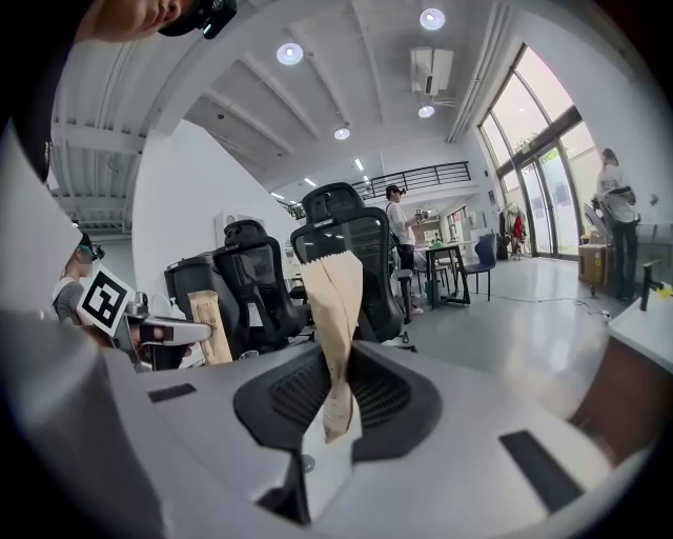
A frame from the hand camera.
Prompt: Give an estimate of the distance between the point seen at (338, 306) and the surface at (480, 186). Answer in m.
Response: 6.47 metres

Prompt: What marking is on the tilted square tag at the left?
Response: It has a black-and-white, blocky marker pattern.

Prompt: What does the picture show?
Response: A fisheye view from a gripper holding a crumpled brown paper item in a bright, high-ceilinged room with office chairs and several people.

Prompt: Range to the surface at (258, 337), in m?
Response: 0.91 metres

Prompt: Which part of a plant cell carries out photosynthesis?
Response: The chloroplast

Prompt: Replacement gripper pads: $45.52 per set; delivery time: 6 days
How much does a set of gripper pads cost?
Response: $45.52 per set

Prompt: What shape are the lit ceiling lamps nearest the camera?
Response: They are round.

